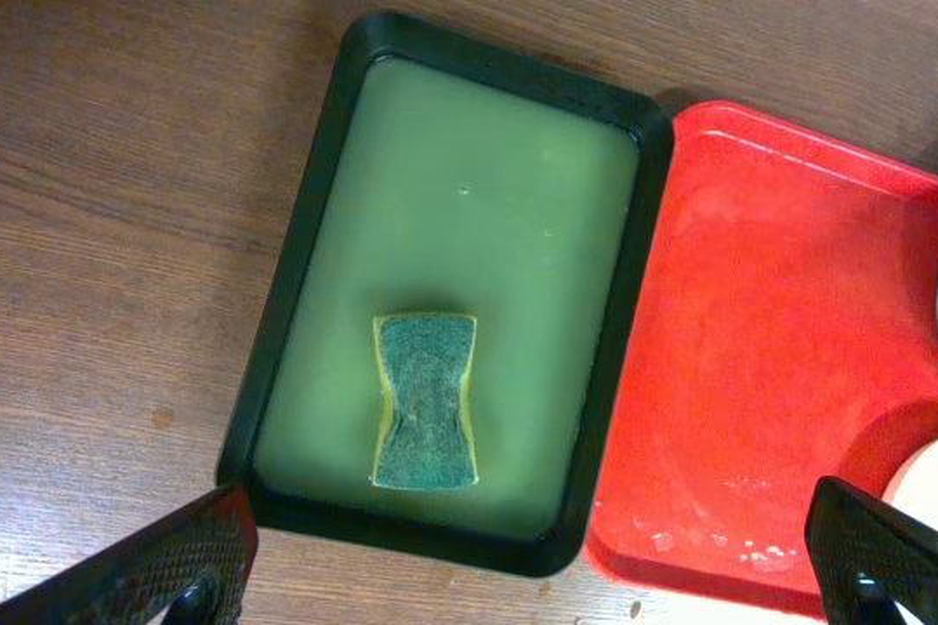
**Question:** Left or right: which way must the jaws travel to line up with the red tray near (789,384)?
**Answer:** Right

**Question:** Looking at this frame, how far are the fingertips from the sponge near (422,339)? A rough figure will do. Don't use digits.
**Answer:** Twenty-one centimetres

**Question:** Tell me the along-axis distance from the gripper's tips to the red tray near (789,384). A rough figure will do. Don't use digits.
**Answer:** Twenty-four centimetres

